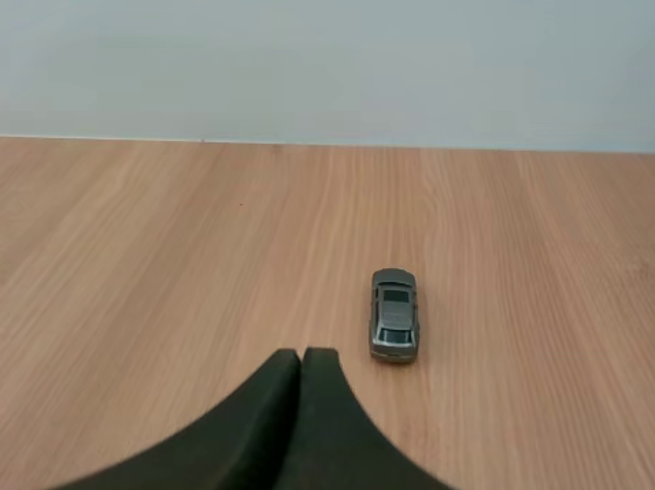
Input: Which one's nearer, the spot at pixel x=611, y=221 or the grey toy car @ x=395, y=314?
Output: the grey toy car @ x=395, y=314
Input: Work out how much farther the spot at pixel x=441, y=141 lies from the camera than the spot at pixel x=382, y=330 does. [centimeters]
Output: 19.6 centimetres
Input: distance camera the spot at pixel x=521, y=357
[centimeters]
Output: 27.6 centimetres
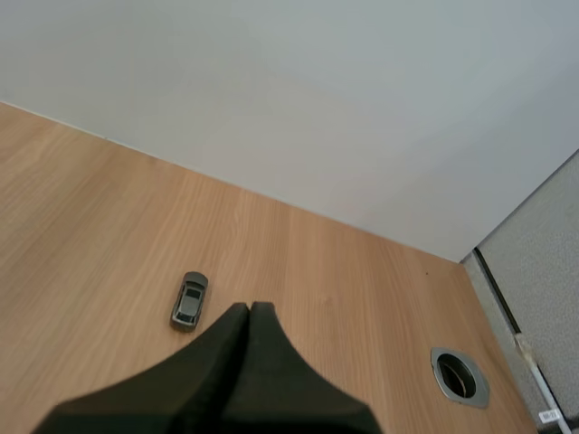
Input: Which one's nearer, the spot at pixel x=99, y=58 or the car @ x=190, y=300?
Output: the car @ x=190, y=300
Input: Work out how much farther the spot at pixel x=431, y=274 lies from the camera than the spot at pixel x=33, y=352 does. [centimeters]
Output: 28.6 centimetres
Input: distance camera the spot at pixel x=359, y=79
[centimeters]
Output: 42.1 centimetres
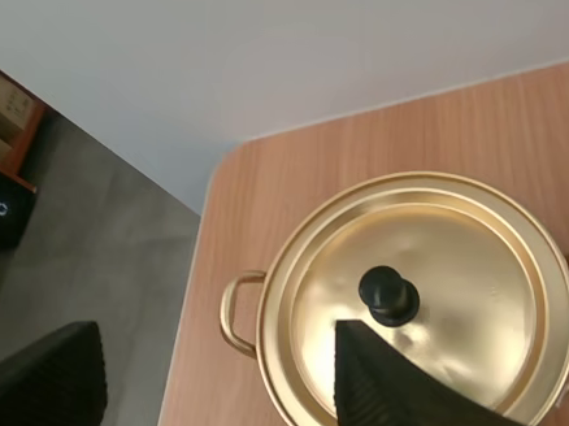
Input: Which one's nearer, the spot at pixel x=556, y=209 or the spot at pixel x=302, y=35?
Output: the spot at pixel x=556, y=209
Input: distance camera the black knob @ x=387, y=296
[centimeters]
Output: 24.8 centimetres
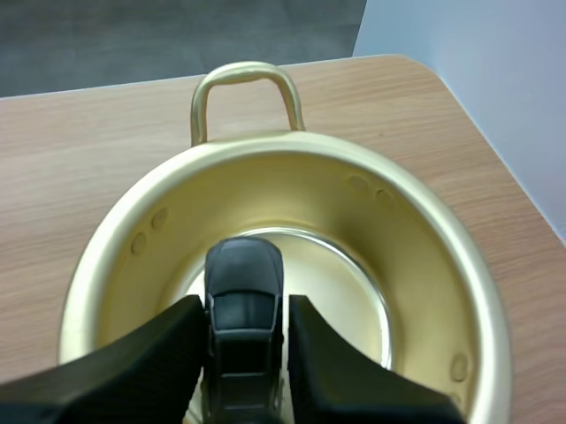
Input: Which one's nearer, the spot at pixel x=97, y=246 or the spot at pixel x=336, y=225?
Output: the spot at pixel x=97, y=246
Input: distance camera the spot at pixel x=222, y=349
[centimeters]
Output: 10.3 centimetres
